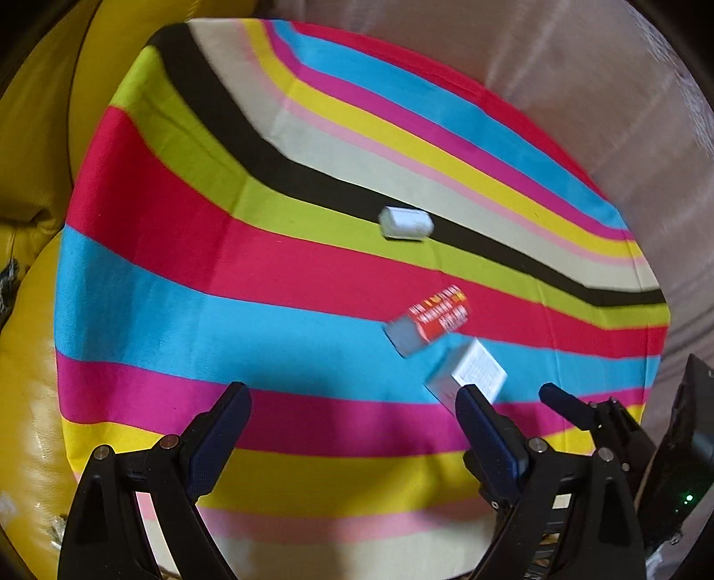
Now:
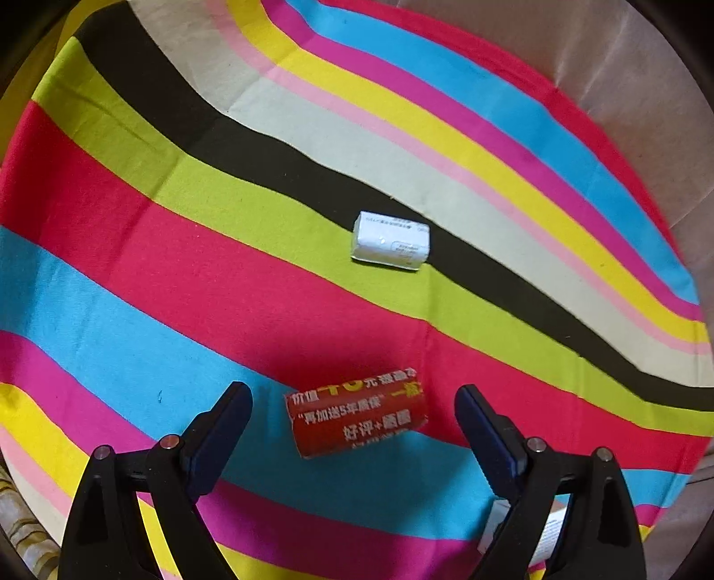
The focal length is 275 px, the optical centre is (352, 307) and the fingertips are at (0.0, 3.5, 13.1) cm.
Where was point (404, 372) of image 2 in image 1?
[453, 288]
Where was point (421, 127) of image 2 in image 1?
[393, 139]
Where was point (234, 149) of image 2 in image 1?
[282, 172]
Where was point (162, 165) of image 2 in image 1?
[235, 184]
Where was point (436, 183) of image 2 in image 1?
[414, 180]
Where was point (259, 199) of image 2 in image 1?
[311, 210]
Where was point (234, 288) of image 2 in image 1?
[319, 272]
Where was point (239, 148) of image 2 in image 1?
[285, 171]
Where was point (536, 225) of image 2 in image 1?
[484, 197]
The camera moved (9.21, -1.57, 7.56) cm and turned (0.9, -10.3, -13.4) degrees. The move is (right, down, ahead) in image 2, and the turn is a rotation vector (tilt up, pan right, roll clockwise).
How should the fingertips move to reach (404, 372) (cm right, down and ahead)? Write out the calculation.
In image 1: (453, 288)
Lens distortion: small
Corrected for the turn = (453, 288) rotated by (-0.9, 10.3, 13.4) degrees = (515, 323)
Parallax in x = 515 - 404 = 111 px
Pixels from centre = 515 - 352 = 163 px
Depth = (focal length * move right - pixels from centre * move ahead) / parallax = (275 * 9.21 - 163 * 7.56) / 111 = (2532.75 - 1232.28) / 111 = 1300.47 / 111 = 11.7 cm
Right of the camera: about 2.3 cm
Down from the camera: about 2.9 cm
Offset = (right, down, depth) - fingertips = (2.3, 2.9, 11.7) - (0.0, 3.5, 13.1) = (2.3, -0.6, -1.4) cm
Between the fingers? maybe
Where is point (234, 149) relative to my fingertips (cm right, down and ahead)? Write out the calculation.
In image 1: (282, 172)
Lens distortion: too large to triangulate
Estimated depth: about 16.7 cm
Right of the camera: about -8.8 cm
Down from the camera: about -11.8 cm
Offset = (right, down, depth) - fingertips = (-8.8, -11.8, 16.7) - (0.0, 3.5, 13.1) = (-8.8, -15.3, 3.6) cm
Between the fingers? no
